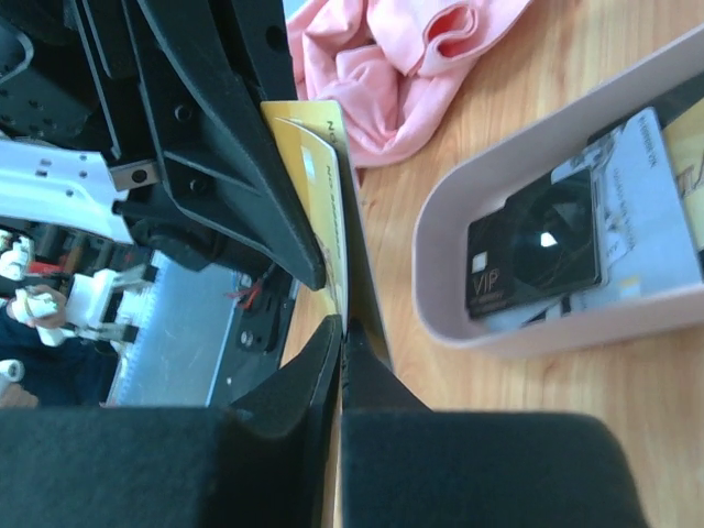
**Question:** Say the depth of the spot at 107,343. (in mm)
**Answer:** 1075 millimeters

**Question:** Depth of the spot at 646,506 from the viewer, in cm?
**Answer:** 17.5 centimeters

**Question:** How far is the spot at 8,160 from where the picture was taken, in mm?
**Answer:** 377 millimeters

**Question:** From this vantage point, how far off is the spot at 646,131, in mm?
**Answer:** 192 millimeters

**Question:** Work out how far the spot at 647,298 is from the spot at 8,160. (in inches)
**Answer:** 17.4 inches

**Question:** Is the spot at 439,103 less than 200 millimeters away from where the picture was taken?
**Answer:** No

